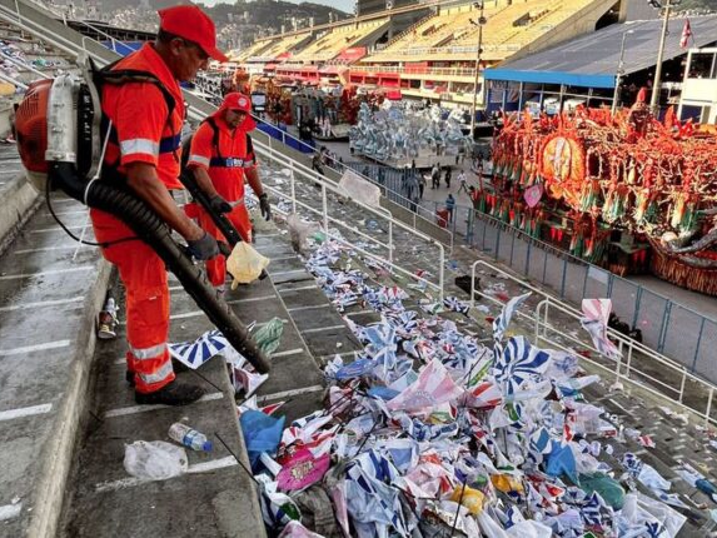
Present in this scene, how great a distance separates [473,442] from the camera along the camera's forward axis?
3.33 meters

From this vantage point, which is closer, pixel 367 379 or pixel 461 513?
pixel 461 513

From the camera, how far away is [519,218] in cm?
1760

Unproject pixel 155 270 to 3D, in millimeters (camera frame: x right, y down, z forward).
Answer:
(-972, 9, 2641)

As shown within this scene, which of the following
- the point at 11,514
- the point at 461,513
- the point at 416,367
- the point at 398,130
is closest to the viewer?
the point at 11,514

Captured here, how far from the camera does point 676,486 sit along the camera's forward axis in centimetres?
439

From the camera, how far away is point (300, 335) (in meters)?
4.27

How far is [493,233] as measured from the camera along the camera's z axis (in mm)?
17410

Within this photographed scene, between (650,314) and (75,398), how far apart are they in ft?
38.4

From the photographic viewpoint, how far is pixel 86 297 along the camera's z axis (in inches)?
129

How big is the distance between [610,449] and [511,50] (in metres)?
39.0

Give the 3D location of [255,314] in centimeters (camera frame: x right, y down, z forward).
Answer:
(-83, 37, 447)

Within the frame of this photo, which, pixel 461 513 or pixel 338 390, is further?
pixel 338 390

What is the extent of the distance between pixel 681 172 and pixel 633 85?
1658 cm

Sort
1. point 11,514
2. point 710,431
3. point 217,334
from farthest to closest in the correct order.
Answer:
point 710,431, point 217,334, point 11,514

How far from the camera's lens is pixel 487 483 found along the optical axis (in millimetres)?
2871

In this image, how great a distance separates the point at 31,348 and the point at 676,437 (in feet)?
20.1

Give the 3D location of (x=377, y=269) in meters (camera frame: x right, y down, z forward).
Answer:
(0.32, 0.01, 9.34)

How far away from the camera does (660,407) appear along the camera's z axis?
7141 millimetres

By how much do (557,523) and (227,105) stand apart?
12.9 feet

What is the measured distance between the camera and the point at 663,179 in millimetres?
13309

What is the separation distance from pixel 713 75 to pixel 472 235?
1709 centimetres

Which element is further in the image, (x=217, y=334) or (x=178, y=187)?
(x=217, y=334)
